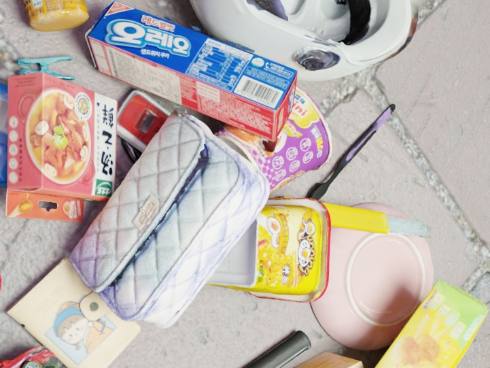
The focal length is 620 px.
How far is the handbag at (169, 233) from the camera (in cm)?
60.7
